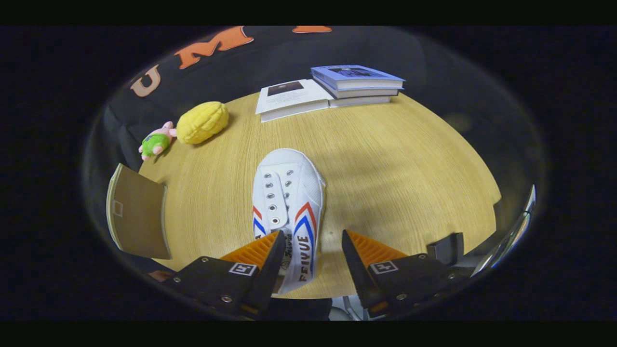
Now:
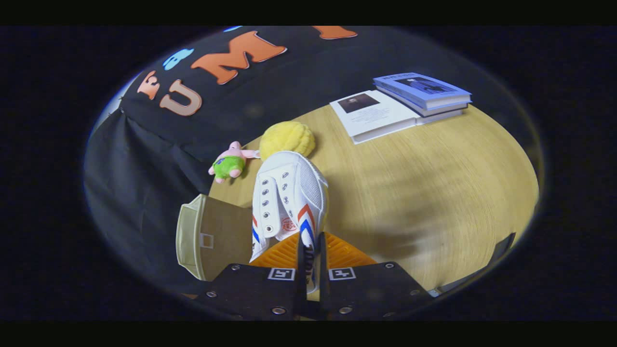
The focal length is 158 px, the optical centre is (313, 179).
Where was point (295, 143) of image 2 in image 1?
[205, 119]
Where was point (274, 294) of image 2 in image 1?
on the gripper
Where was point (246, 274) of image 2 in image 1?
on the gripper
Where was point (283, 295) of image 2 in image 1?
on the gripper
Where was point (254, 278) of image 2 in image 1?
on the gripper
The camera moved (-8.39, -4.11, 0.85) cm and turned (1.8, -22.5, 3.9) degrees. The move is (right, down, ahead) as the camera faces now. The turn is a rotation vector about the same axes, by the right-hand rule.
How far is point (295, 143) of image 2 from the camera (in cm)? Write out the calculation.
Same point in image 1: (205, 119)
Lens distortion: too large to triangulate
Depth ≈ 34.9 cm
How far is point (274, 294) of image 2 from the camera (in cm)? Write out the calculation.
Same point in image 1: it moves with the camera, so can't triangulate
Depth ≈ 5.0 cm
